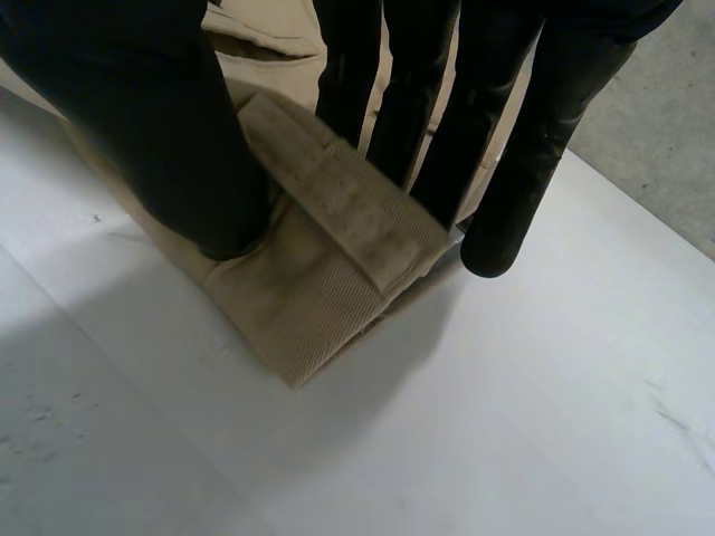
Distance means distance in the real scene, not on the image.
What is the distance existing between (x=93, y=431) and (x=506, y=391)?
0.421 feet

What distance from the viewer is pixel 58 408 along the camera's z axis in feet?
0.282

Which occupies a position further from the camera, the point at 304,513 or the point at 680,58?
the point at 680,58

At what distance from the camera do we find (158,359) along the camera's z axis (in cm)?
10.2

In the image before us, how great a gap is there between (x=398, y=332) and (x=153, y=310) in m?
0.078

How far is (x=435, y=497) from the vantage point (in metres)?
0.114

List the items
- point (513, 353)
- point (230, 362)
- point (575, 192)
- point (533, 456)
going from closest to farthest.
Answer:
point (230, 362) < point (533, 456) < point (513, 353) < point (575, 192)

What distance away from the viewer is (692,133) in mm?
458

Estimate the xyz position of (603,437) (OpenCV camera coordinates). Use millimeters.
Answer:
(95, 66, 166)

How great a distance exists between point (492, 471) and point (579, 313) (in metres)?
0.129

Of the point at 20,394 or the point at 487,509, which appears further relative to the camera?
the point at 487,509

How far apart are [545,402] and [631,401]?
59 millimetres

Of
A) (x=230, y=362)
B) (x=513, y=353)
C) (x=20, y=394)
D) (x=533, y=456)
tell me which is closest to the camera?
(x=20, y=394)

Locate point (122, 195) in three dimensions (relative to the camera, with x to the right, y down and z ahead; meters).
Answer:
(-0.067, -0.020, 0.127)

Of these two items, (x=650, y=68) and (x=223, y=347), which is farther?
(x=650, y=68)

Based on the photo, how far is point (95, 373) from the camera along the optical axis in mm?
94

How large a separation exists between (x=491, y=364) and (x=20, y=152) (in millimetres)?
165

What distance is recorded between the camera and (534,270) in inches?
9.27

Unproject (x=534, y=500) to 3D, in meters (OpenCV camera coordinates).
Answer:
(0.054, 0.070, 0.129)

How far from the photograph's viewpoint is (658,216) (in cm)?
50.1

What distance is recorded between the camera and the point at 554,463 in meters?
0.144

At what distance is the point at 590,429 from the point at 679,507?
40 mm

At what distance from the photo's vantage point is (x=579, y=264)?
276 mm
